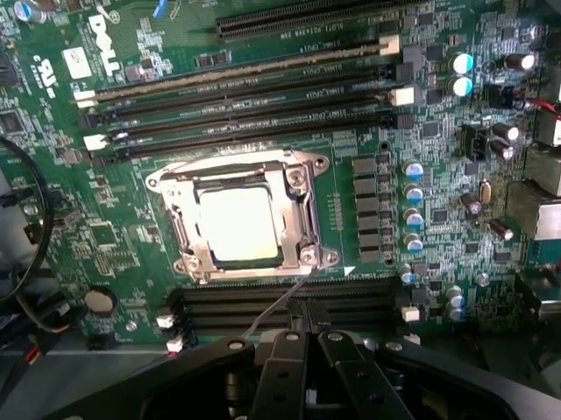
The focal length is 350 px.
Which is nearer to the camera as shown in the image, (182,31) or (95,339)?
(182,31)

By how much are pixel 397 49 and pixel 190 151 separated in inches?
4.33

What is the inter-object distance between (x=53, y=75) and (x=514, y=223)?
250 millimetres

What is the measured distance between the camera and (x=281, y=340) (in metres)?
0.107

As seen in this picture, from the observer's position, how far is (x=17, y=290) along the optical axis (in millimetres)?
195

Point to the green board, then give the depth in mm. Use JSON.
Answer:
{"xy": [113, 200], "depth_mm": 204}

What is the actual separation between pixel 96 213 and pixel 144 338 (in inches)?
3.94

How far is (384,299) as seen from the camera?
7.86 inches

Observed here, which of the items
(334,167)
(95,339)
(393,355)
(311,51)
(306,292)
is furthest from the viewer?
(95,339)

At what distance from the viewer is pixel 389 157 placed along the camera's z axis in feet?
0.559

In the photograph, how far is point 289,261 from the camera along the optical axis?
0.195 m

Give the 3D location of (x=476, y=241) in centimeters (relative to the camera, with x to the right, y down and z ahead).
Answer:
(10.5, 1.5, 18.3)

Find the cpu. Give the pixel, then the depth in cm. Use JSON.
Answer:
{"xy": [238, 226], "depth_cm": 19.0}

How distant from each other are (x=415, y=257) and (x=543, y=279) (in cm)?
6.4

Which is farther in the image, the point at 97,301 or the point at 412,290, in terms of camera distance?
the point at 97,301

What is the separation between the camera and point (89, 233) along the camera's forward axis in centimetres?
21.7

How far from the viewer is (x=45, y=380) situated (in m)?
0.234

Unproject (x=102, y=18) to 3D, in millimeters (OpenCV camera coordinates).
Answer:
(-84, -93, 163)

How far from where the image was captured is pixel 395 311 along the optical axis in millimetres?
191
